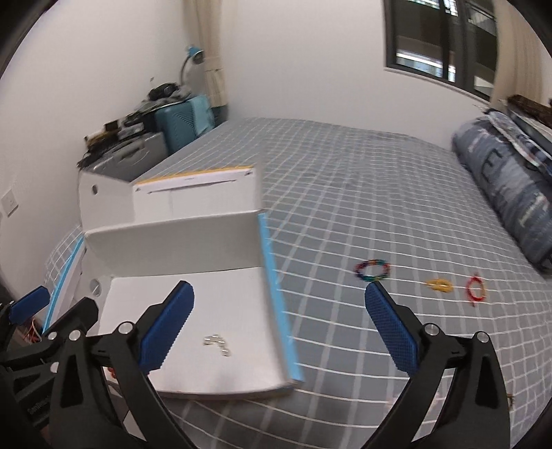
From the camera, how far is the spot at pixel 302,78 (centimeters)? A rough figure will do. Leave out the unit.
99
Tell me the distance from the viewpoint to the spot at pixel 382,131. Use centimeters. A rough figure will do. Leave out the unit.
102
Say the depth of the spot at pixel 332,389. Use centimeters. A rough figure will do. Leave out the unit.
20
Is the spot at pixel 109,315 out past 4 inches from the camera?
Yes.
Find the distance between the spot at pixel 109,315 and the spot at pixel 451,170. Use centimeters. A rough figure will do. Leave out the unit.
129
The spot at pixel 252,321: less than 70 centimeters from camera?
Yes.
